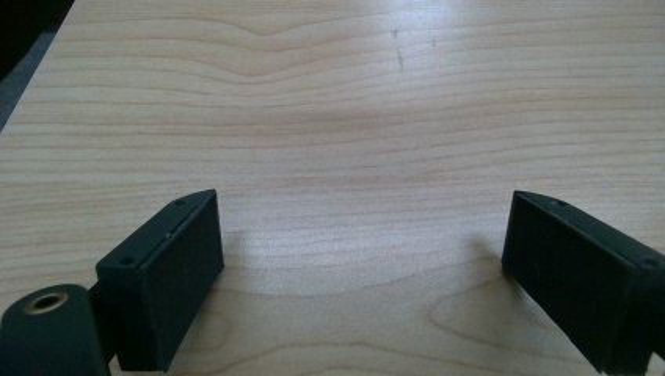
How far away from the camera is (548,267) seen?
2.95 inches

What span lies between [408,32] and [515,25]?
0.159 ft

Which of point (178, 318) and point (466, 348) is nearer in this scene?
point (178, 318)

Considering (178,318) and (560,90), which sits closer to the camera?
(178,318)

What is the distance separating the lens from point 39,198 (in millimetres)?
110

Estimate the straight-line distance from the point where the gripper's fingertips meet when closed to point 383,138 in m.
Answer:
0.028

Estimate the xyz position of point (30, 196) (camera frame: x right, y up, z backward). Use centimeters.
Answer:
(-9.8, -0.3, -11.0)

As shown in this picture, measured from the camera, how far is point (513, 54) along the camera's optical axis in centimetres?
14.2

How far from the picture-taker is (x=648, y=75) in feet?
0.446

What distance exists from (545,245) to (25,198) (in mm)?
151

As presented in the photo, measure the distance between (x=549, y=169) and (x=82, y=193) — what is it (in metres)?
0.156

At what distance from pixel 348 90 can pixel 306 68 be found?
21 mm

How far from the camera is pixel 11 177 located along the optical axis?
113mm

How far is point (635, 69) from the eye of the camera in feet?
0.452

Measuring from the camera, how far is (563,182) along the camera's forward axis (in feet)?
0.370

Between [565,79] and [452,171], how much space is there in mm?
68

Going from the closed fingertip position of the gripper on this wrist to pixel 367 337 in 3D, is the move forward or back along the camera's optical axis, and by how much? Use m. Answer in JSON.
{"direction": "back", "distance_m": 0.023}

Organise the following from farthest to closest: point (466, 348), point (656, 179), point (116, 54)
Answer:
point (116, 54)
point (656, 179)
point (466, 348)

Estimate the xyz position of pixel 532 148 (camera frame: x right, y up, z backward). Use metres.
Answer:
(0.070, 0.014, -0.120)

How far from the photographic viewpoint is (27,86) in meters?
0.133

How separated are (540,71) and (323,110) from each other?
0.296 feet

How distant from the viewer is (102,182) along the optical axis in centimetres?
11.3

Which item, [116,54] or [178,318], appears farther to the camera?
[116,54]

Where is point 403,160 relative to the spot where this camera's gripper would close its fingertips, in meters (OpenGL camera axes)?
(0.015, 0.017, -0.003)

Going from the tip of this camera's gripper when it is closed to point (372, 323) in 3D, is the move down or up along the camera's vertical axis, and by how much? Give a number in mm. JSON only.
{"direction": "down", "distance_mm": 29}

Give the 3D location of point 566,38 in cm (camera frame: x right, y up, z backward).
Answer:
(10.2, 6.5, -14.7)

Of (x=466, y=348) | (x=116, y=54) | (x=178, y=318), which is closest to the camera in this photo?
(x=178, y=318)
